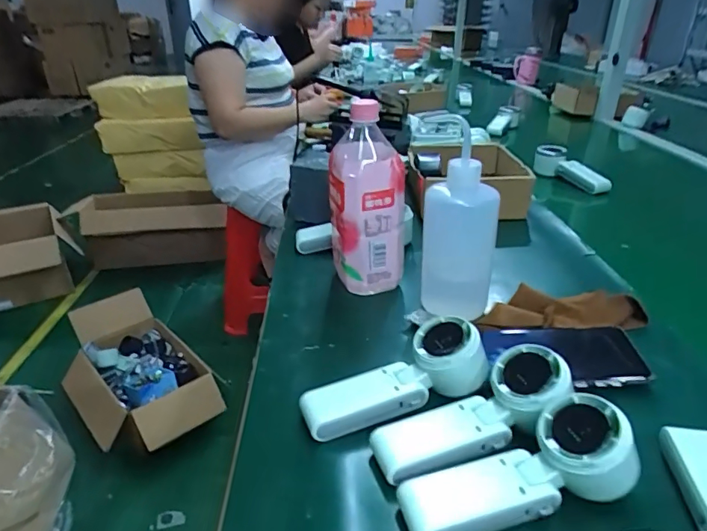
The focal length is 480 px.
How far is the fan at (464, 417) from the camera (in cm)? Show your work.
Opposite edges: (382, 474), (566, 362)
Actual size ≈ 16.5 cm
Size in the image = √((566 − 382)² + (474 − 362)²) = 215 px
Distance = focal length × actual size / size in the image = 480 × 16.5 / 215 = 36.8 cm
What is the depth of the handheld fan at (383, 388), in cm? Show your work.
Opposite edges: (299, 407), (483, 346)
Actual size ≈ 16.7 cm
Size in the image = √((483 − 299)² + (407 − 346)²) = 194 px
Distance = focal length × actual size / size in the image = 480 × 16.7 / 194 = 41.3 cm
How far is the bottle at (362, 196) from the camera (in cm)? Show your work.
Opposite edges: (367, 98), (367, 295)
Actual size ≈ 23.1 cm
Size in the image = 295 − 98 = 197 px
Distance = focal length × actual size / size in the image = 480 × 23.1 / 197 = 56.3 cm
